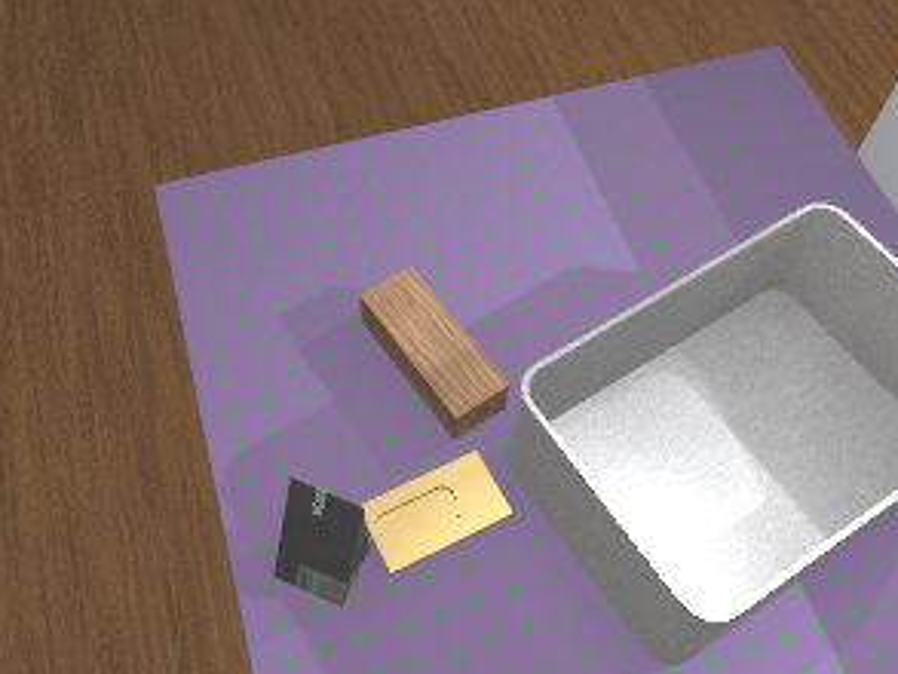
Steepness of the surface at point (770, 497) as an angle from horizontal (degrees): 0
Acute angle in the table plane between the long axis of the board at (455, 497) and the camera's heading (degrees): 59
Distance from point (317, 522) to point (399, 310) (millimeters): 217
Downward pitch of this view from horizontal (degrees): 59
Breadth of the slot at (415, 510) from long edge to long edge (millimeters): 21
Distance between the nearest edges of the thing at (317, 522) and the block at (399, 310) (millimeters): 123
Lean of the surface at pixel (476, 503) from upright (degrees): 90
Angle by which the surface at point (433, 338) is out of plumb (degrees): 90
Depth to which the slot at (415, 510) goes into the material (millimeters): 6
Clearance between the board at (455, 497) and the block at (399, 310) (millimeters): 19
